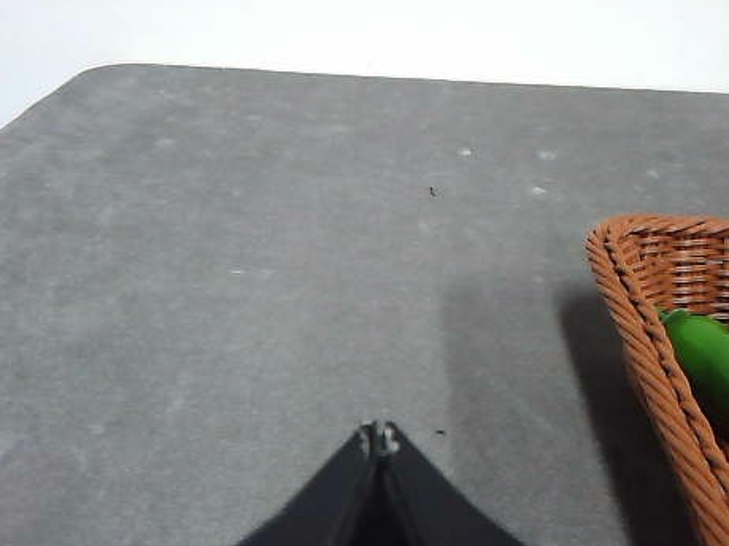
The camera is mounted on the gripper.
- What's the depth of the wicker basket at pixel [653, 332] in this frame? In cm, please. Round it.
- 26 cm
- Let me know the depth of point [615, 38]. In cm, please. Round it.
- 72 cm
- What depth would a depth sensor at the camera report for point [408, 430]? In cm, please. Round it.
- 30 cm
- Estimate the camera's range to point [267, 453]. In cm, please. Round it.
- 29 cm
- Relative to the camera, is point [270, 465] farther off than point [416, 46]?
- No
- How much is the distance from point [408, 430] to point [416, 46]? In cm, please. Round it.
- 52 cm
